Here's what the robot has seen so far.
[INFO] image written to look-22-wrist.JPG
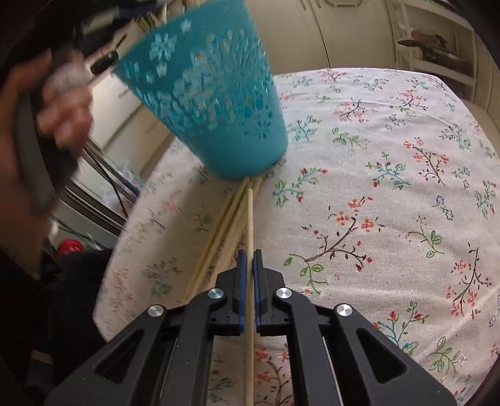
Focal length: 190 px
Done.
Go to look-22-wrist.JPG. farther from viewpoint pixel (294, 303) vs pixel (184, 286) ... pixel (184, 286)
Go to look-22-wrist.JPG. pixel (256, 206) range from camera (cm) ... 17.1
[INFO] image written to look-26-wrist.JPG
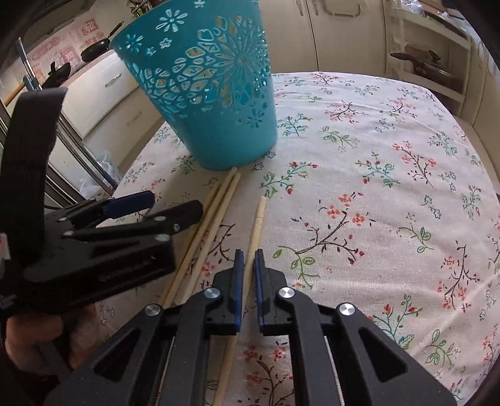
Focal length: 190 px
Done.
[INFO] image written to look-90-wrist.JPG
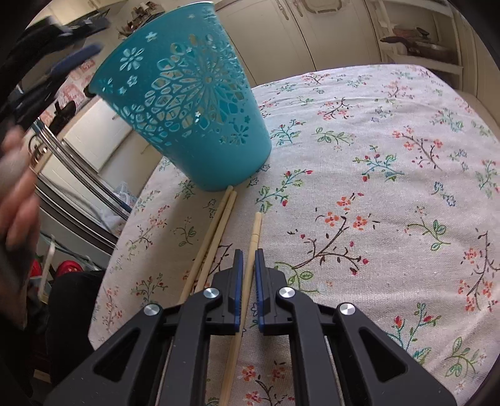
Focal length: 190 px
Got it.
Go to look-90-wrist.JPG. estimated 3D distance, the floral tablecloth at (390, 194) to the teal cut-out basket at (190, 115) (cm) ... 15.1
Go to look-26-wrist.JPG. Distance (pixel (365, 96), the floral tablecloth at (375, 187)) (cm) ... 17.2
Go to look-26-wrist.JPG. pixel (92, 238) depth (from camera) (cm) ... 7.6
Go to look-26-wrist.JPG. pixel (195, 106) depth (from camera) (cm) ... 12.0
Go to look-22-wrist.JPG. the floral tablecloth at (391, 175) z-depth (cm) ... 12.9
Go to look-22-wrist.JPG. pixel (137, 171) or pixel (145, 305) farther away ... pixel (137, 171)
